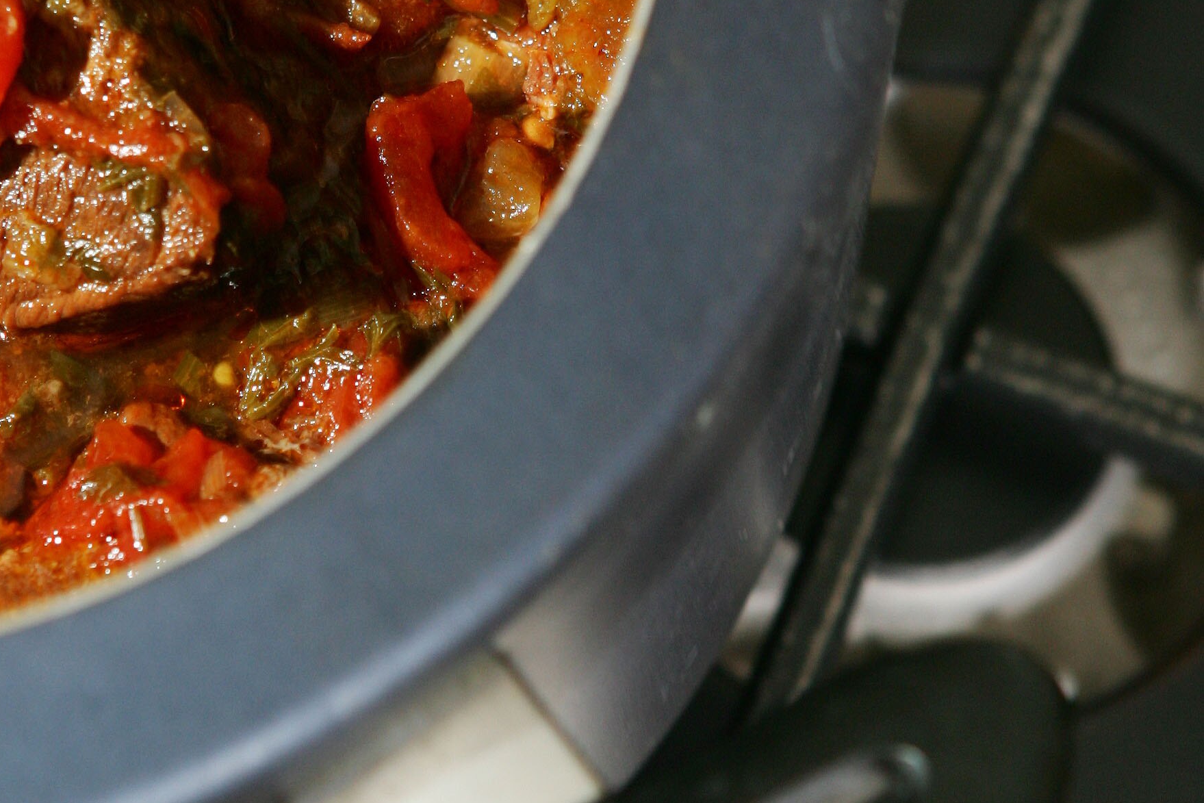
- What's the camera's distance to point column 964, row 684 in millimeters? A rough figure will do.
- approximately 292 millimetres
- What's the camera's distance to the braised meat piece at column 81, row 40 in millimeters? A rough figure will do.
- approximately 347 millimetres
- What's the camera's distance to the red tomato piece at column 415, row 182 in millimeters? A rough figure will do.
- approximately 356 millimetres
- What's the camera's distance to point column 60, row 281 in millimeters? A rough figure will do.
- approximately 342 millimetres
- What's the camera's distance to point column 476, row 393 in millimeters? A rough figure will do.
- approximately 279 millimetres
